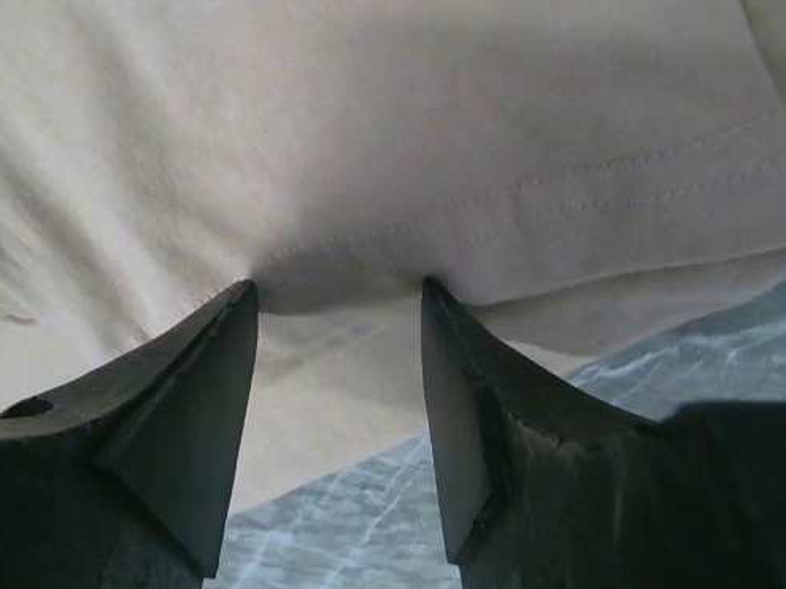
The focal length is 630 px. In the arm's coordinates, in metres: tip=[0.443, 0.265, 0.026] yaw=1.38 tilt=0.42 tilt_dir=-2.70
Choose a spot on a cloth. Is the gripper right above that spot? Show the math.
Cloth: at (326, 72)
Where the gripper would land: (339, 291)
Error right in the picture ≈ -0.003 m
Error up in the picture ≈ 0.052 m
Picture right, in the arm's axes = (cos(yaw), sin(yaw)) = (cos(1.38), sin(1.38)) = (0.190, 0.982)
Picture up, in the arm's axes = (-sin(yaw), cos(yaw)) = (-0.982, 0.190)
Move = error right × picture right + error up × picture up = -0.003 × (0.190, 0.982) + 0.052 × (-0.982, 0.190) = (-0.052, 0.007) m
Target = tip + move = (0.443, 0.265) + (-0.052, 0.007) = (0.391, 0.272) m
Length of the move = √((-0.052)² + 0.007²) = 0.052 m
Lined up (within 0.02 m)? 0.052 ≥ 0.02, so no
